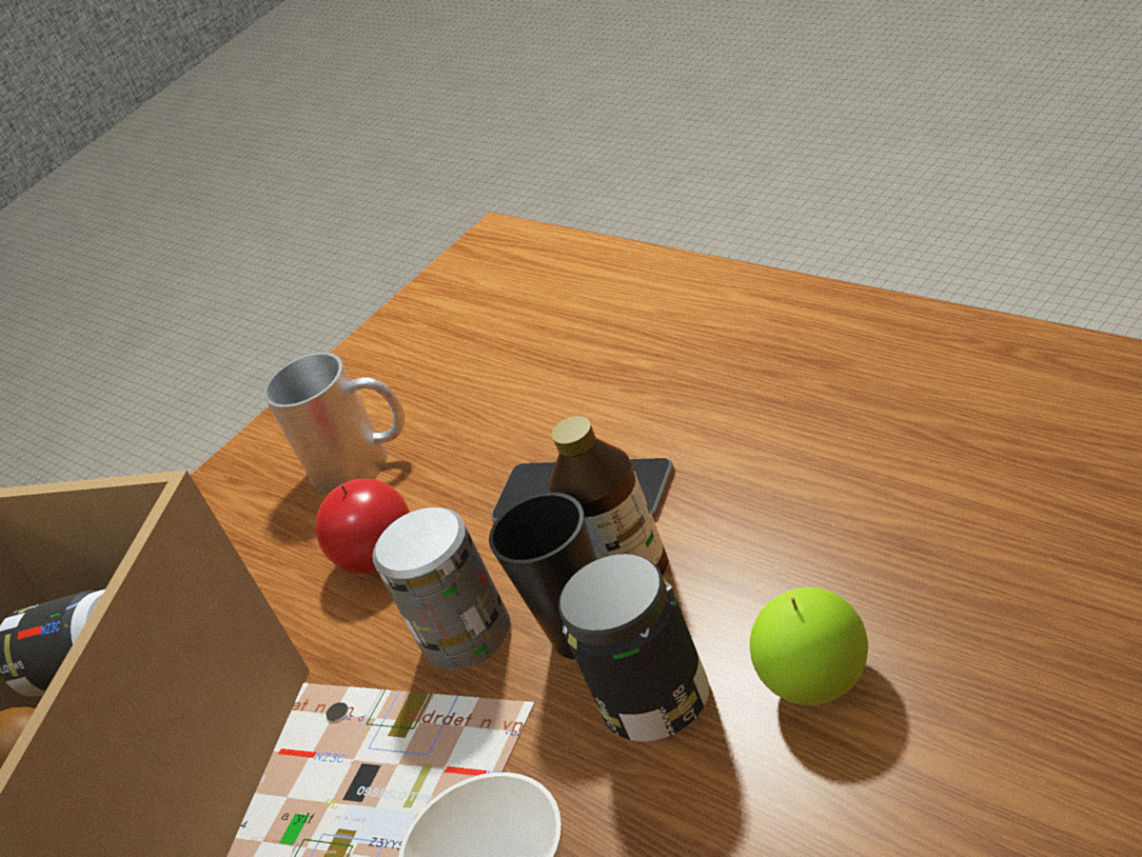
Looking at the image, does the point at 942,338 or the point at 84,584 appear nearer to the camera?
the point at 84,584

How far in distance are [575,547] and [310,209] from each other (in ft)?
8.998

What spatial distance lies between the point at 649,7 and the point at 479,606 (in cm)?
303.8

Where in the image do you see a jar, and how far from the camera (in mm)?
(633,647), 1096 mm

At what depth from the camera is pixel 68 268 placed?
13.000 feet

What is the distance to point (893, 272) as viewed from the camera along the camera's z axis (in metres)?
2.884

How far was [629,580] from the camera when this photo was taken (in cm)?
111.9

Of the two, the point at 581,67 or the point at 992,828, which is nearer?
the point at 992,828

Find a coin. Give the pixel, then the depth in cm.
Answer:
[337, 711], 127.8 cm

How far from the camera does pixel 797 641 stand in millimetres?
1093

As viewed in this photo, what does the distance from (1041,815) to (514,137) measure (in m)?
2.899

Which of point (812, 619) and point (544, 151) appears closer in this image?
point (812, 619)

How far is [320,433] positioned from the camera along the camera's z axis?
4.783 feet

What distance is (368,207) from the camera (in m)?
3.706

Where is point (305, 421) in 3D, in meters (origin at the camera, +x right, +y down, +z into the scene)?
(-0.233, -0.006, 1.449)

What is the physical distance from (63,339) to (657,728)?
2840 mm

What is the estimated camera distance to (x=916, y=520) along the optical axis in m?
1.241

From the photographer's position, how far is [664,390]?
1.464 m

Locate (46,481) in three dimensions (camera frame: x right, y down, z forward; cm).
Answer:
(-103.3, 10.4, 325.1)
